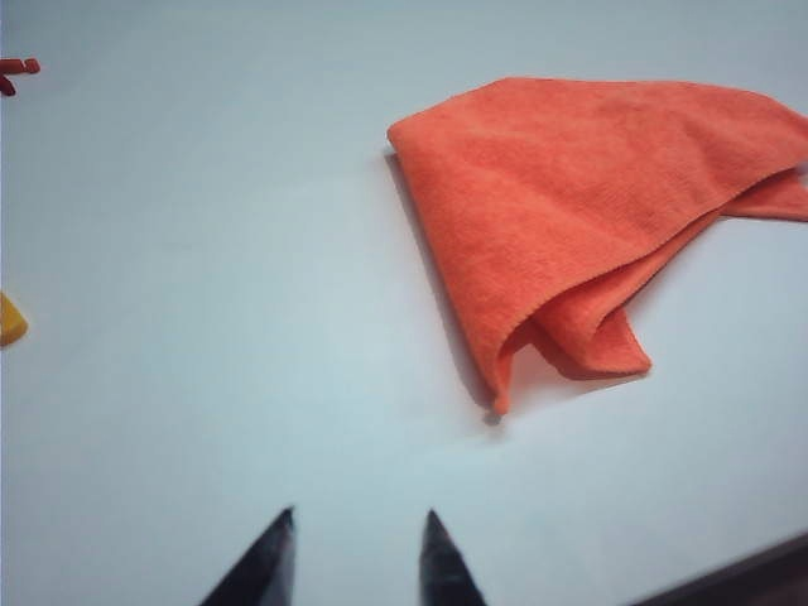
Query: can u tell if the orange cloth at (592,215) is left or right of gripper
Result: Right for the orange cloth at (592,215).
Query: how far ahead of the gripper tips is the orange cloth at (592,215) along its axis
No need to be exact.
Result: Roughly 170 mm.
